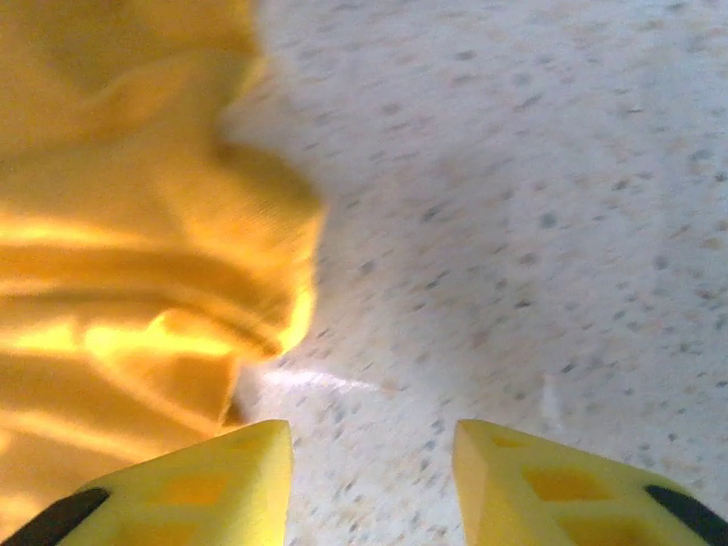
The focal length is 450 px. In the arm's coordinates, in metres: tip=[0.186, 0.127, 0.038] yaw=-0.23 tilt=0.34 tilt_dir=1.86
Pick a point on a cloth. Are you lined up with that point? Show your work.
Cloth: at (157, 241)
Spot straight below the gripper: (391, 383)
Gap right in the image ≈ -0.064 m
Gap up in the image ≈ 0.040 m
Image right, in the arm's axes = (cos(yaw), sin(yaw)) = (cos(-0.23), sin(-0.23)) = (0.974, -0.228)
Image up, in the arm's axes = (-sin(yaw), cos(yaw)) = (0.228, 0.974)
Move = gap right * image right + gap up * image up = -0.064 * (0.974, -0.228) + 0.040 * (0.228, 0.974) = (-0.053, 0.054) m
Goal = tip + move = (0.186, 0.127) + (-0.053, 0.054) = (0.133, 0.181) m
Length of the move = sqrt((-0.053)^2 + 0.054^2) = 0.076 m
Lined up (within 0.02 m)? 0.076 >= 0.02, so no
